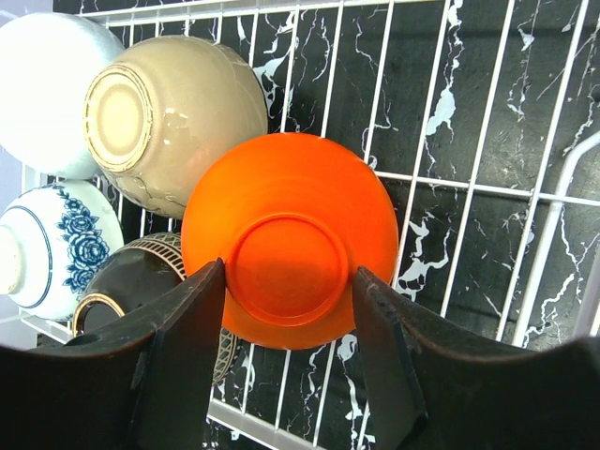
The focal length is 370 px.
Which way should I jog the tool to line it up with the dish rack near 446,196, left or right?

Right.

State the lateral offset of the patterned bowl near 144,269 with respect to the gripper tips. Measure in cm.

8.3 cm to the left.

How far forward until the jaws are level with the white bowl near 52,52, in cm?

14.6 cm.

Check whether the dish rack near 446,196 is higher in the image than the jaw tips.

Yep.

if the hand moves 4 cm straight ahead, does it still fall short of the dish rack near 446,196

Yep.

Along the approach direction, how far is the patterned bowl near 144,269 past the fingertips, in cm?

3.4 cm.

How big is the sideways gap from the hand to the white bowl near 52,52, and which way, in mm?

149 mm to the left.

